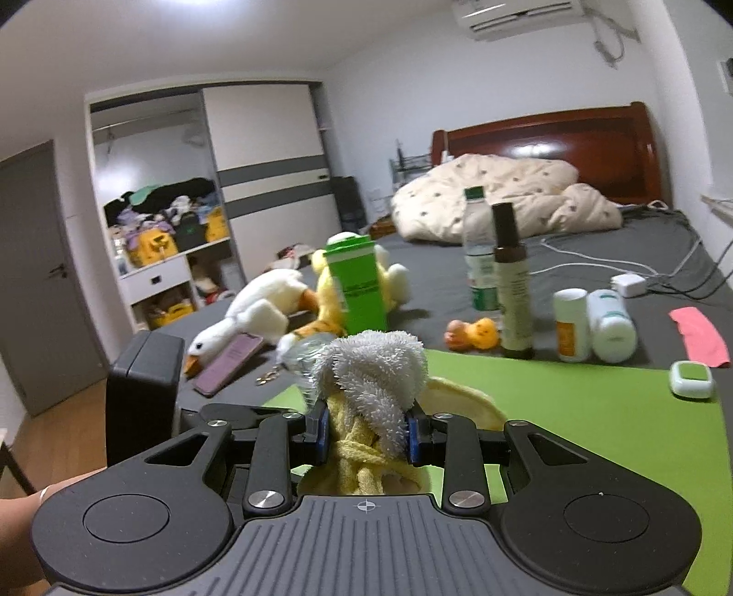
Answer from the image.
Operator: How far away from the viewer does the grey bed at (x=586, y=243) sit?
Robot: 0.85 m.
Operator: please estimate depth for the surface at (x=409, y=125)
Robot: 2.27 m.
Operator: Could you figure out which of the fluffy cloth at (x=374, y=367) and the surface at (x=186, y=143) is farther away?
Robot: The surface at (x=186, y=143).
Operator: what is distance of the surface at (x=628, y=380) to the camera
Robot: 0.29 m.
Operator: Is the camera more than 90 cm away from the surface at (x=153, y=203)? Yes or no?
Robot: Yes.
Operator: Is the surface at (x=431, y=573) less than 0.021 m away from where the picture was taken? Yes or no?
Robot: No.
